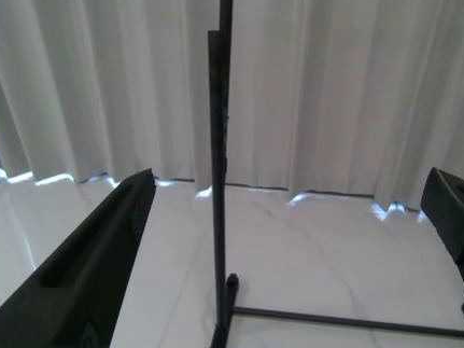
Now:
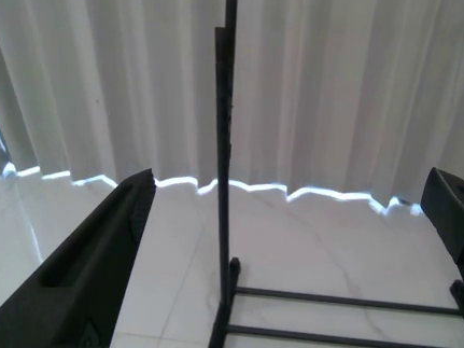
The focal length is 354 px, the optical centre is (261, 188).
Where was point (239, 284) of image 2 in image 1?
[237, 304]
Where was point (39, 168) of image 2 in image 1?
[31, 174]
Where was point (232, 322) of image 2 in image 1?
[228, 347]
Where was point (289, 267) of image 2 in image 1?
[290, 284]
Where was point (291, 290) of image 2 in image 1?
[292, 309]
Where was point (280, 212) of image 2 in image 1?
[280, 222]
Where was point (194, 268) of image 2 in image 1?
[190, 285]
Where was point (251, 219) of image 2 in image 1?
[251, 230]
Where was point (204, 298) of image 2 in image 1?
[199, 319]
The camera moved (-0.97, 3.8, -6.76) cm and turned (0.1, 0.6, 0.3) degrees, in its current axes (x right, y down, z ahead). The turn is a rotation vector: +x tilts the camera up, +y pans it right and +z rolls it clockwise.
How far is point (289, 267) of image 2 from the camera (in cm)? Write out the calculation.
Match in image 1: (290, 284)
Lens distortion: small
With the camera's turn undone = (290, 284) rotated by (-0.1, -0.6, -0.3) degrees = (287, 284)
Disparity in y = 284 − 267 = 17 px
Pixels from centre = 284 − 188 = 96 px
Depth = (focal length × move down − pixels from centre × move ahead) / disparity = (354 × 3.8 − 96 × (-6.76)) / 17 = (1345.2 − (-648.96)) / 17 = 1994.16 / 17 = 117.3 cm
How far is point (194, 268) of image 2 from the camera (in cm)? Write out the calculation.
Match in image 1: (190, 285)
Lens distortion: small
With the camera's turn undone = (190, 285) rotated by (-0.1, -0.6, -0.3) degrees = (187, 286)
Disparity in y = 286 − 268 = 18 px
Pixels from centre = 286 − 188 = 98 px
Depth = (focal length × move down − pixels from centre × move ahead) / disparity = (354 × 3.8 − 98 × (-6.76)) / 18 = (1345.2 − (-662.48)) / 18 = 2007.68 / 18 = 111.5 cm
